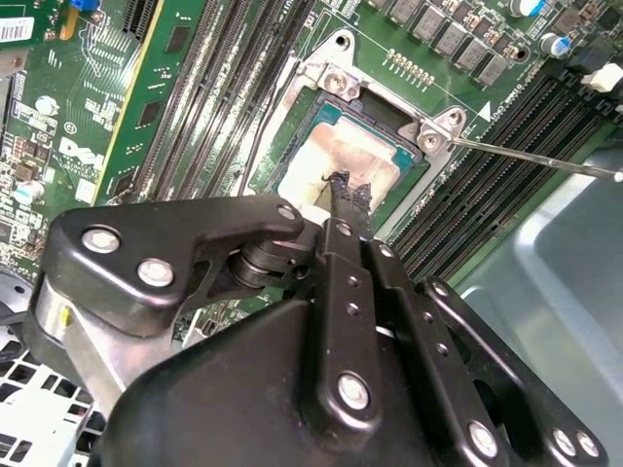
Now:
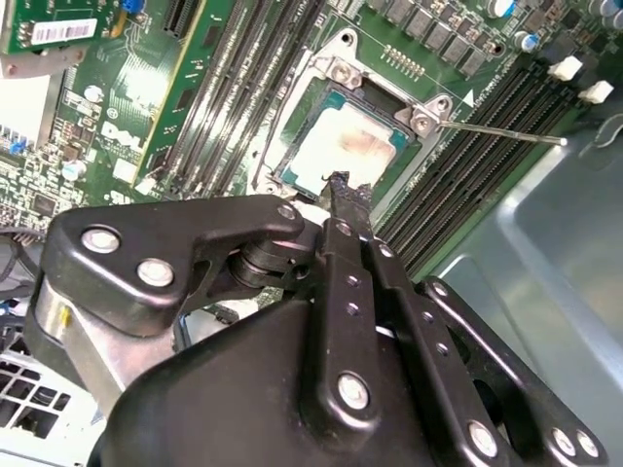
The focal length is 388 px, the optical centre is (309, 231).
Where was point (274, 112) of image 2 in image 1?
[257, 127]
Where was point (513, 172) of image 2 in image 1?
[534, 195]
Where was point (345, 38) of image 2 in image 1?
[340, 41]
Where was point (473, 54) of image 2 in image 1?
[492, 61]
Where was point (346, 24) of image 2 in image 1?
[341, 25]
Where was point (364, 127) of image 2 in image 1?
[363, 145]
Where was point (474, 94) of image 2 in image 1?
[492, 107]
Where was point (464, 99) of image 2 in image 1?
[480, 113]
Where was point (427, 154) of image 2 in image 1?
[436, 174]
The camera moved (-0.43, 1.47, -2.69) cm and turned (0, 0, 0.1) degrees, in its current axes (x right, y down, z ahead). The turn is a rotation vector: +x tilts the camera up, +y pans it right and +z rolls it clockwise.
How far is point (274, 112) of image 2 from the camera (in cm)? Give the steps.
Match in image 1: (257, 127)
Lens distortion: small
With the camera's turn undone = (257, 127) rotated by (0, 0, -0.1) degrees = (257, 127)
Disparity in x = 257 - 274 = -17 px
Pixels from centre = 257 - 309 = -52 px
Depth = (focal length · move right - pixels from centre · move ahead) / disparity = (388 · (-0.43) - (-52) · (-2.69)) / (-17) = (-166.84 - 139.88) / (-17) = -306.72 / (-17) = 18.0 cm
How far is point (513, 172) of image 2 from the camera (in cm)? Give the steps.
Match in image 1: (534, 195)
Lens distortion: small
With the camera's turn undone = (534, 195) rotated by (0, 0, -0.1) degrees = (534, 195)
Disparity in y = 195 - 172 = 23 px
Pixels from centre = 195 - 231 = -36 px
Depth = (focal length · move down - pixels from centre · move ahead) / disparity = (388 · 1.47 - (-36) · (-2.69)) / 23 = (570.36 - 96.84) / 23 = 473.52 / 23 = 20.6 cm
